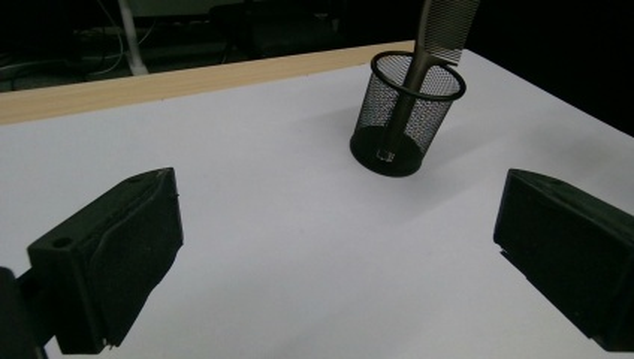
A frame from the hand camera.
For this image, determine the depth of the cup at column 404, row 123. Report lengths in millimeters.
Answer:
299 millimeters
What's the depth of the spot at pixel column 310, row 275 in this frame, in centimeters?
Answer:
24.5 centimeters
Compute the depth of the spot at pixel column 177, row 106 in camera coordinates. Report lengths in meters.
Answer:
0.368 meters
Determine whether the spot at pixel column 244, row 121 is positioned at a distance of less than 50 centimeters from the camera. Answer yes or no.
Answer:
yes
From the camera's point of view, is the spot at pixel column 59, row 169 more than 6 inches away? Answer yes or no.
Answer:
yes
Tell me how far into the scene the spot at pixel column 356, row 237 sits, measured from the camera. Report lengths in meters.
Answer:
0.278 meters
